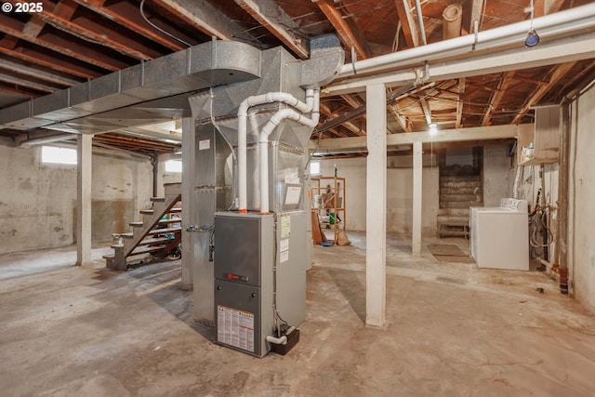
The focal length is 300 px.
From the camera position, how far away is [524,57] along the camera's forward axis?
2.22 m

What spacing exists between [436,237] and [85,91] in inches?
315

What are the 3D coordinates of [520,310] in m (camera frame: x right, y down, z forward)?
(2.27, 1.14, 3.03)

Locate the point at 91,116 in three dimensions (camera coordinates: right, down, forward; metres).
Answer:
(-2.54, -1.01, 3.67)

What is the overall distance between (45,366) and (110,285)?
1.90 m

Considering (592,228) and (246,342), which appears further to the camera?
(592,228)

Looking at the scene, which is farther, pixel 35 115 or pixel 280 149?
pixel 35 115

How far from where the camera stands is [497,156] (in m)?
7.62

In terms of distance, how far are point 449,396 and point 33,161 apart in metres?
8.02

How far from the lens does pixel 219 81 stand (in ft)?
8.12

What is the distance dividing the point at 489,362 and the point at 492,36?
2243mm

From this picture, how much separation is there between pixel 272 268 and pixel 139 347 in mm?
1223

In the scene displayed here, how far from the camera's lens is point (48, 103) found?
11.6 ft

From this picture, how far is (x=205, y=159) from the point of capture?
8.91ft

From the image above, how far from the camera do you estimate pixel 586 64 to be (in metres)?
3.05

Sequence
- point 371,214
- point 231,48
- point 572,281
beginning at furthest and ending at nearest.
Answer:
point 572,281
point 371,214
point 231,48

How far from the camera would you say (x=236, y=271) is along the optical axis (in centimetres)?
224

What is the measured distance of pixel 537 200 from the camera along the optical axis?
4.75 meters

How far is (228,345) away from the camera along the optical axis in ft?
7.57

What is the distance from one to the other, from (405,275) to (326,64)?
3.24 metres

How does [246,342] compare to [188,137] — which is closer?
[246,342]

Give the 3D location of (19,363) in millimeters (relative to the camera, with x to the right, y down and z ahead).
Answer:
(-1965, 1172, 2111)

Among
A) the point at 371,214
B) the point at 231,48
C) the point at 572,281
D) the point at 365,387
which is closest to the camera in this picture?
the point at 365,387
